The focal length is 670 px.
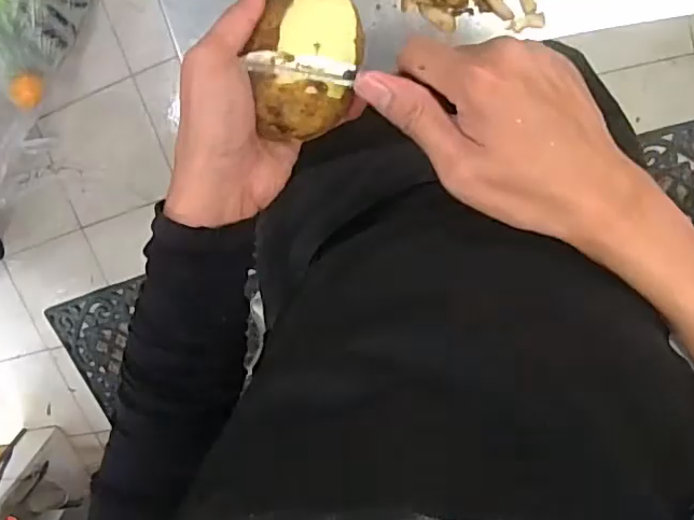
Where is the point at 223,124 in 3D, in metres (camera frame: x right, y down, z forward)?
(-0.064, -0.072, 0.338)

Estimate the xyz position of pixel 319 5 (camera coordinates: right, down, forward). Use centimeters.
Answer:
(-1.4, -14.7, 36.3)

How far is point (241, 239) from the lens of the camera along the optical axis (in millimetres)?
376

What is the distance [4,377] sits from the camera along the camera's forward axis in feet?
6.177

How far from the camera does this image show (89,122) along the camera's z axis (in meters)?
1.541

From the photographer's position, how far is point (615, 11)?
48.2 centimetres

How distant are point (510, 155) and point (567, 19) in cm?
25.6

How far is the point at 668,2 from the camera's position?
18.75 inches

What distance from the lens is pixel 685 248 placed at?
31.6 centimetres

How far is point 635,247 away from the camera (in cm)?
31.0

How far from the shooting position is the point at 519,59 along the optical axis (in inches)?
11.96

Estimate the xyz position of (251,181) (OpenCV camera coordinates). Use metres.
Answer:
(-0.053, -0.044, 0.365)

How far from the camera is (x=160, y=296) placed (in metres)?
0.368
